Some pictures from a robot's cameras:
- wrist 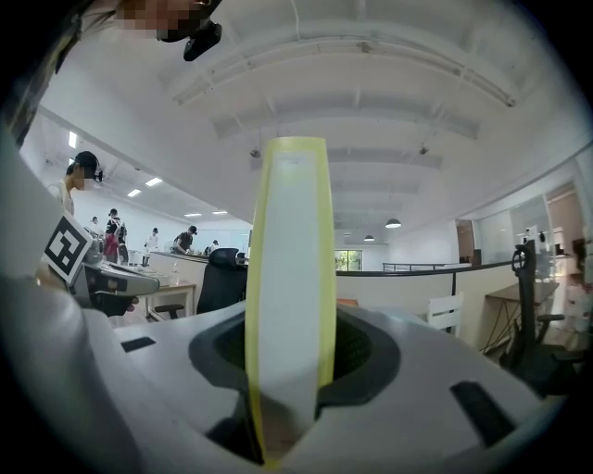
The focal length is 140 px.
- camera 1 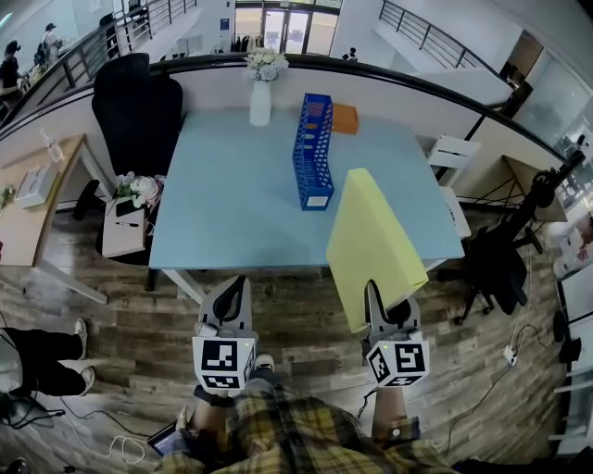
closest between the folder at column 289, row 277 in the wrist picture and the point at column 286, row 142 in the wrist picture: the folder at column 289, row 277 in the wrist picture
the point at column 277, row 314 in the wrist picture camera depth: 2.8 inches
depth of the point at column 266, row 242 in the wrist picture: 3.3 inches
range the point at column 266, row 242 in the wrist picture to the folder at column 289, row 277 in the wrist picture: 1.0 inches
